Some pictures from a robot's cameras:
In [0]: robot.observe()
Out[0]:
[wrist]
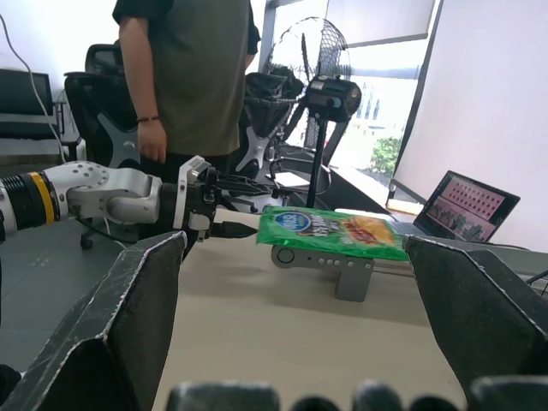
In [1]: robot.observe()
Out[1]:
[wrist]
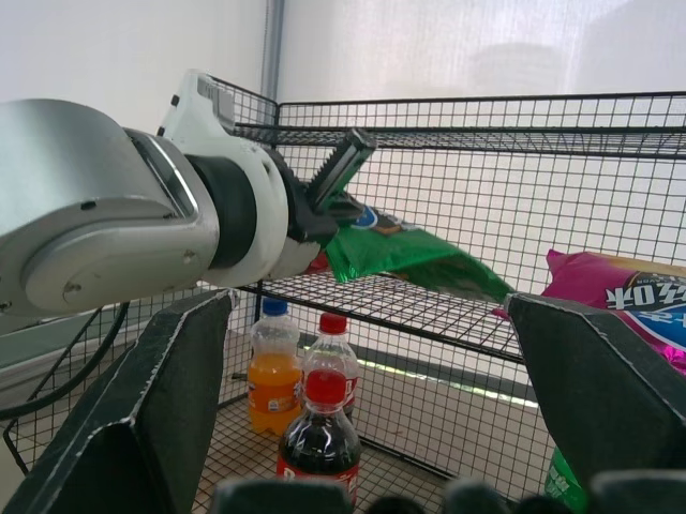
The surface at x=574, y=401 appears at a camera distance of 7.7 centimetres.
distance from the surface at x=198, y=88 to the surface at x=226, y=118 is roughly 2.2 centimetres
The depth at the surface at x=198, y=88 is 20.0 centimetres.
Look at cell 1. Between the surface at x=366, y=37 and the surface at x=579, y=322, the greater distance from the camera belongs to the surface at x=366, y=37.
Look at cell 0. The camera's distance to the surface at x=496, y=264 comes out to 7.2 centimetres.
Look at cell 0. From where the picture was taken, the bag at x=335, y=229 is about 46.5 centimetres away.
